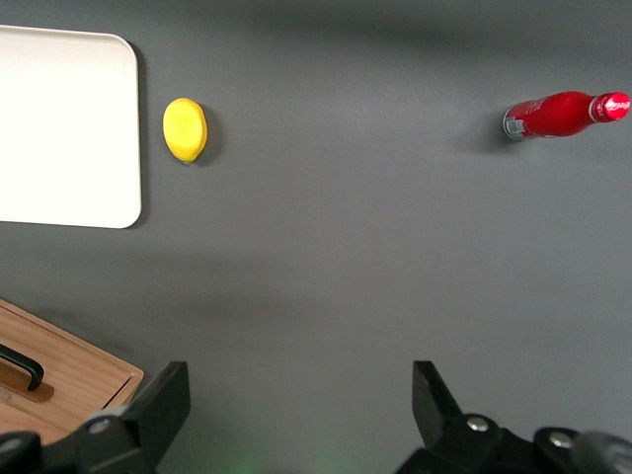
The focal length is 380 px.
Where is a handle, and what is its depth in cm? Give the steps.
Location: (36, 370)
Opposite edges: (9, 348), (40, 385)
Size in pixels = √((40 - 9)² + (385 - 348)²) = 48 px
Physical size ≈ 6.1 cm
Depth = focal length × physical size / size in pixels = 380 × 6.1 / 48 = 48.3 cm
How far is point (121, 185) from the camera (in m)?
0.566
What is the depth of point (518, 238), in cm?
59.9
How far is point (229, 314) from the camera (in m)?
0.613
